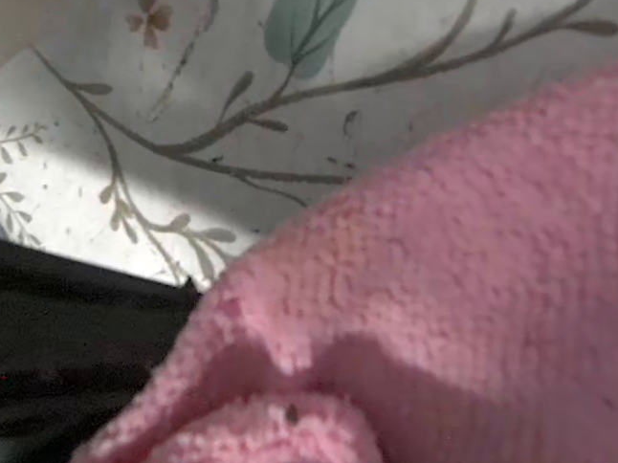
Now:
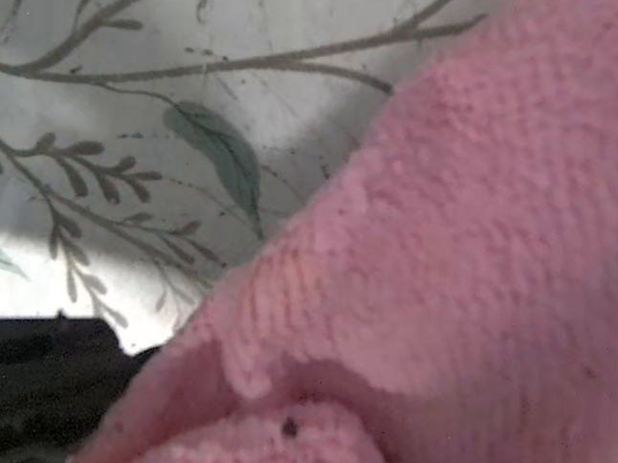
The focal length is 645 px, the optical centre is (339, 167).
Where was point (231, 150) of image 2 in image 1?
hidden
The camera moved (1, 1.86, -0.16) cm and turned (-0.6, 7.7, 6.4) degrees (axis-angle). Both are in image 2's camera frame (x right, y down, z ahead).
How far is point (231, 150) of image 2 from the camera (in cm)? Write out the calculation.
Same point in image 1: hidden, so can't triangulate
Estimated depth ≈ 11.8 cm
